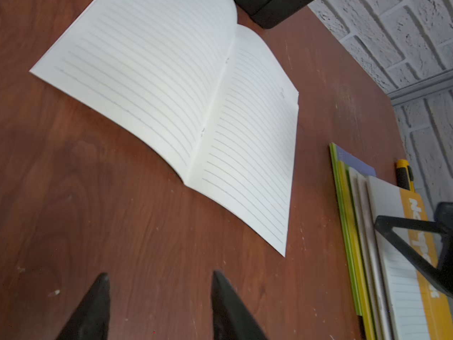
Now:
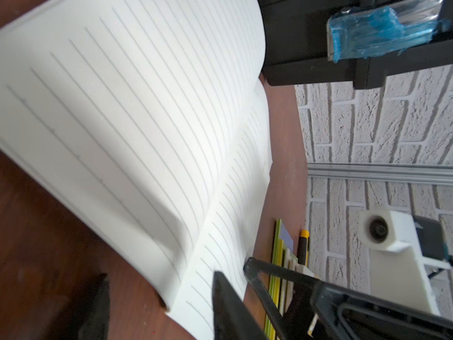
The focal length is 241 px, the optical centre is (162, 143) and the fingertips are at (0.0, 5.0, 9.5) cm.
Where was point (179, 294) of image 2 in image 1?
[193, 173]
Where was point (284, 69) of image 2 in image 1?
[268, 9]
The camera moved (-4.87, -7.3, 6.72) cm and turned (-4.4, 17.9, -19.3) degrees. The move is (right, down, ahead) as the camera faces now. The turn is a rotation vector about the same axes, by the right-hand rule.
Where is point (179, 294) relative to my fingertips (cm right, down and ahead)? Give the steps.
In image 1: (193, 173)
Lens distortion: small
Corrected for the turn = (193, 173) rotated by (4.4, -17.9, 19.3) degrees = (110, 151)
Disparity in y = 151 - 294 = -143 px
Pixels from centre = 151 - 143 = 8 px
Depth = (focal length * move down - pixels from centre * move ahead) / disparity = (241 * (-7.3) - 8 * 6.72) / (-143) = (-1759.3 - 53.76) / (-143) = -1813.06 / (-143) = 12.7 cm
Right of the camera: about 0.9 cm
Down from the camera: about 7.4 cm
Offset = (right, down, depth) - fingertips = (0.9, 7.4, 12.7) - (0.0, 5.0, 9.5) = (0.9, 2.4, 3.2) cm
If I closed now, would that point be between the fingertips? no
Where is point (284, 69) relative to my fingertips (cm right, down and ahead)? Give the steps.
In image 1: (268, 9)
Lens distortion: small
Corrected for the turn = (268, 9) rotated by (4.4, -17.9, 19.3) degrees = (228, 28)
Disparity in x = 228 - 284 = -56 px
Pixels from centre = 228 - 162 = 66 px
Depth = (focal length * move right - pixels from centre * move ahead) / disparity = (241 * (-4.87) - 66 * 6.72) / (-56) = (-1173.67 - 443.52) / (-56) = -1617.19 / (-56) = 28.9 cm
Right of the camera: about 14.7 cm
Down from the camera: about -8.4 cm
Offset = (right, down, depth) - fingertips = (14.7, -8.4, 28.9) - (0.0, 5.0, 9.5) = (14.7, -13.4, 19.4) cm
If I closed now, would that point be between the fingertips? no
